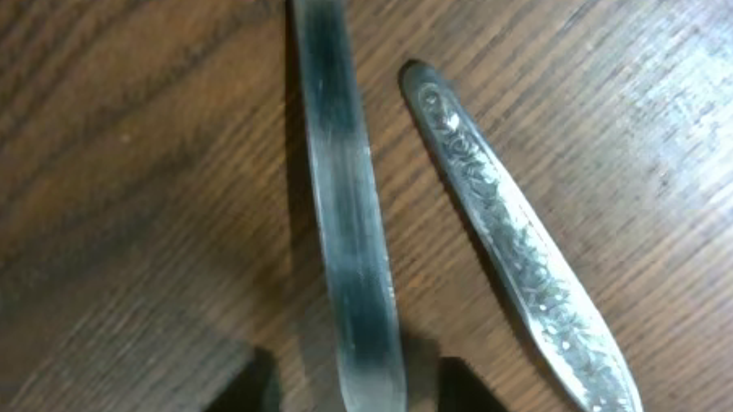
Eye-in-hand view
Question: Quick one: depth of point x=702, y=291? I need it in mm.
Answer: 98 mm

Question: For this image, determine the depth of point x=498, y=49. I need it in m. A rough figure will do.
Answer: 0.08 m

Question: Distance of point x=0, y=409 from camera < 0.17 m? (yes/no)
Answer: yes

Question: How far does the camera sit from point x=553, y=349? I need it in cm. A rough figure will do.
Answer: 10 cm

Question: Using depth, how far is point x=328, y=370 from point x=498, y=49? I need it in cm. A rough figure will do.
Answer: 6 cm

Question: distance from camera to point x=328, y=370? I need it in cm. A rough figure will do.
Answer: 10 cm

